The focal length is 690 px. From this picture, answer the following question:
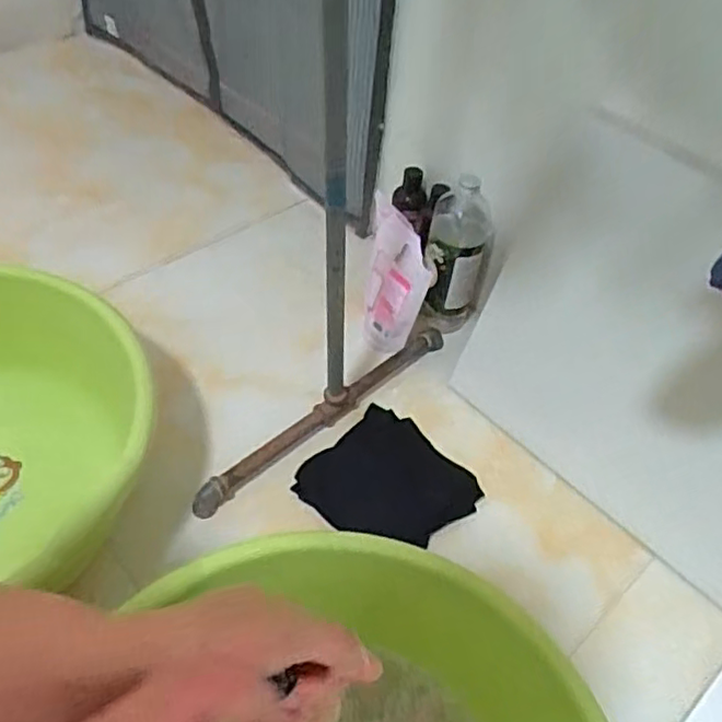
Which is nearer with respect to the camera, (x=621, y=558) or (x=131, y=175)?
(x=621, y=558)

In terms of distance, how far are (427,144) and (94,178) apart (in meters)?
0.599

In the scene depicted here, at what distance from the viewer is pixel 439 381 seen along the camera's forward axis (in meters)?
1.028

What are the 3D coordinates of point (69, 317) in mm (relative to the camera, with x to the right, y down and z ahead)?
(-346, -51, 821)

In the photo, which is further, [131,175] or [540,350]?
[131,175]

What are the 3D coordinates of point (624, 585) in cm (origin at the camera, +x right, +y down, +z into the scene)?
(30.6, 26.1, 80.4)

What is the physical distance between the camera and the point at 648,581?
0.817m

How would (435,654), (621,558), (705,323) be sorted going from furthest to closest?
(621,558)
(705,323)
(435,654)

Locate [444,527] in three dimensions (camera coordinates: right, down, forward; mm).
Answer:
(100, 200, 829)

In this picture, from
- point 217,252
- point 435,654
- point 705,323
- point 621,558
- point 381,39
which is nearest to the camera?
point 435,654

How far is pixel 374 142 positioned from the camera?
1.081m

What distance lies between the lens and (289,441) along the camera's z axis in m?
0.867

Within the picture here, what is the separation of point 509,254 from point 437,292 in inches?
5.70

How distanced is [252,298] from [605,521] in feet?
1.841

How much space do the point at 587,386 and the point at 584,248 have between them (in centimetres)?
17.1

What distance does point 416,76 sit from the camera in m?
1.015

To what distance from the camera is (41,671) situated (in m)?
0.232

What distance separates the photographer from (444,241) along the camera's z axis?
94.2 cm

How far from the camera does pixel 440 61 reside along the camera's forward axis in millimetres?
974

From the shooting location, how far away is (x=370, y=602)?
0.663 m

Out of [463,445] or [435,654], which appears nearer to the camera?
[435,654]

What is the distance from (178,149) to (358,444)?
0.665 meters

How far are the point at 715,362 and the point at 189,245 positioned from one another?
0.789 meters
